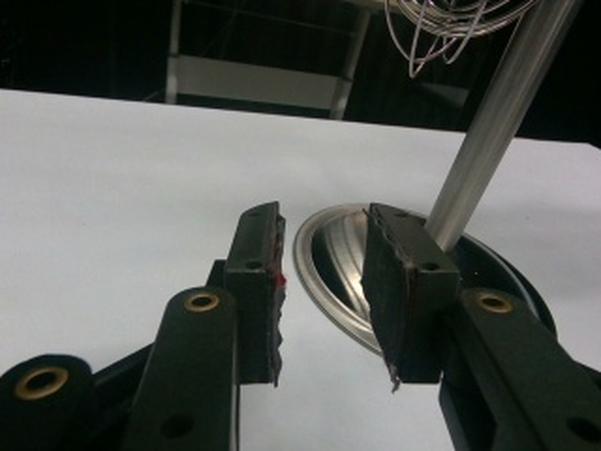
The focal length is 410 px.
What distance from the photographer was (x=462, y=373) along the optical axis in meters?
0.069

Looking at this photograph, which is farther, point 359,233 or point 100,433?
point 359,233

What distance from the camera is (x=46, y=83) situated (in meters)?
1.579

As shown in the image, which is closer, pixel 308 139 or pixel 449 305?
pixel 449 305

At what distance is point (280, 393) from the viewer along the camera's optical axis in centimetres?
15.2

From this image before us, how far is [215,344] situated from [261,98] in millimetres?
1711

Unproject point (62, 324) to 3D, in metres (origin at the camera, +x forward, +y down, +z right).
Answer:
(0.155, 0.039, -0.093)

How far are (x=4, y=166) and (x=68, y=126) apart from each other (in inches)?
2.84

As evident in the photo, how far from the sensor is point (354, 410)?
0.153 meters

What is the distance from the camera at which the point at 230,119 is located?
38.6 centimetres

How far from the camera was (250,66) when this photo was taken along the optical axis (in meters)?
1.583

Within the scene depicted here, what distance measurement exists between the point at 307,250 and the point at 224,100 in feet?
5.130

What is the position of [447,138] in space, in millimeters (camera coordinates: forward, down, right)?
(495, -105, 176)

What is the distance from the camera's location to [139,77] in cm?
173.8

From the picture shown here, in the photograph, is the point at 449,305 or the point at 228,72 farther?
the point at 228,72

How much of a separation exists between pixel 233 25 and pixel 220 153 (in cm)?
160.3

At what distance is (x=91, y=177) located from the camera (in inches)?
9.76

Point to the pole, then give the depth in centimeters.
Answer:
(487, 141), 19.0 centimeters
